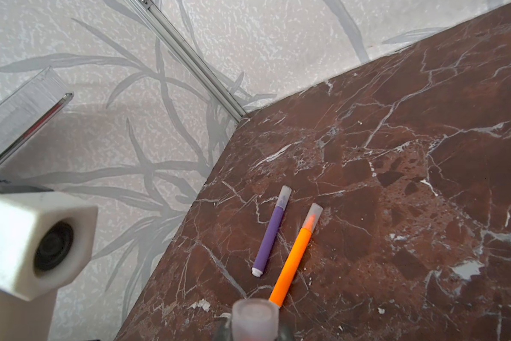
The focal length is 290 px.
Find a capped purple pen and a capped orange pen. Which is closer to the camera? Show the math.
Capped purple pen: pixel (270, 237), depth ~ 41.0 cm
Capped orange pen: pixel (293, 255), depth ~ 35.7 cm
Compare the depths: 35.7 < 41.0
Closer: capped orange pen
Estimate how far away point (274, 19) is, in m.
0.61
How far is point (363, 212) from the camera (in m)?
0.34
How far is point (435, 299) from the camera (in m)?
0.24
